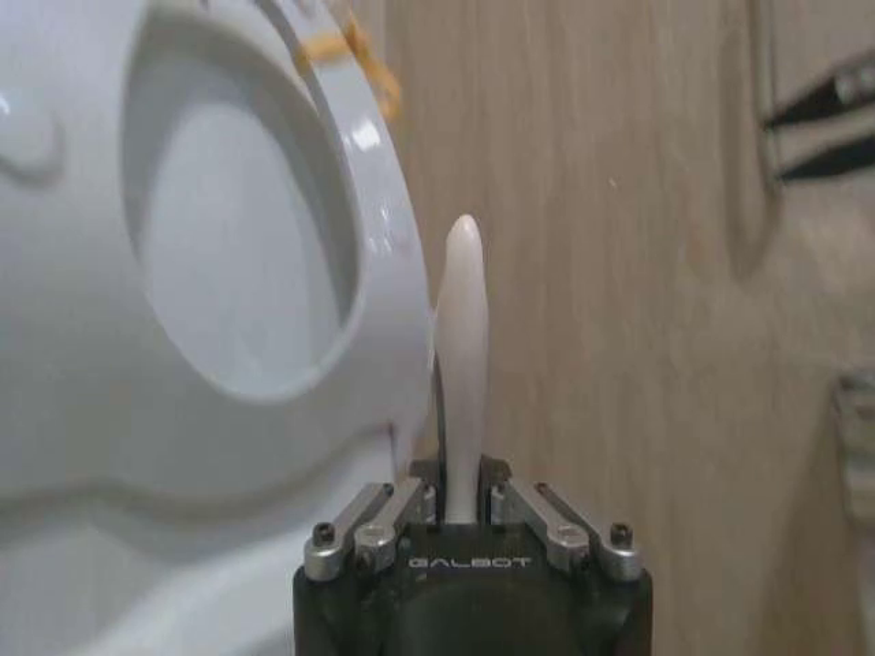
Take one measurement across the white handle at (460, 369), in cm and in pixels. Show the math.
True span ≈ 2.0 cm
Edges: (439, 369), (487, 369)
Apparent span = 487 - 439 = 48 px
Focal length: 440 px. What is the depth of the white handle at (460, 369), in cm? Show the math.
Distance = focal length × true span / apparent span = 440 × 2.0 / 48 = 18.3 cm
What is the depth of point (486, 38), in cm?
83.7
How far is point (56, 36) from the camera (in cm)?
29.8
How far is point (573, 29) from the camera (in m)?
0.72
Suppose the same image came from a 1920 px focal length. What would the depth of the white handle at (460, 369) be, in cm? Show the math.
Distance = focal length × true span / apparent span = 1920 × 2.0 / 48 = 80.0 cm
